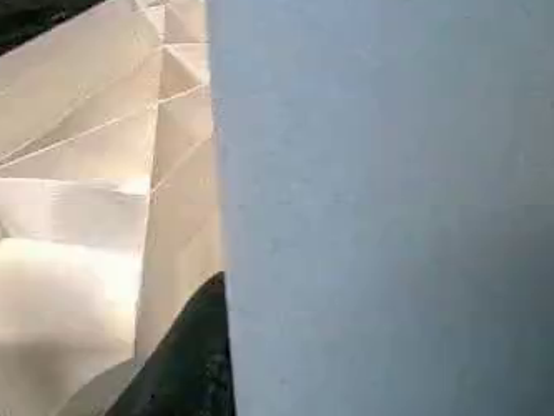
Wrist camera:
depth of the held leg at pixel (478, 192) (centimetres) ... 4.7
depth at point (257, 19) (centimetres) ... 5.0
the held leg at pixel (478, 192) to point (257, 19) dist (centimetres) ... 2.1
point (315, 105) camera distance (centimetres) ... 4.9
distance camera to point (386, 113) (centimetres) ... 4.7
